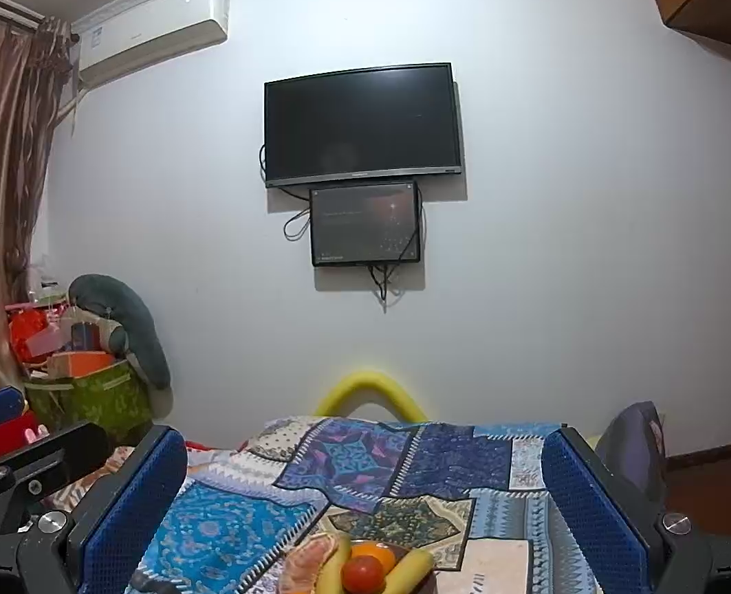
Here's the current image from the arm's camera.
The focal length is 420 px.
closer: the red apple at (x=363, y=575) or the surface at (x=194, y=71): red apple at (x=363, y=575)
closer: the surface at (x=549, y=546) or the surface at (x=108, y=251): surface at (x=549, y=546)
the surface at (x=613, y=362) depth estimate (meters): 1.45
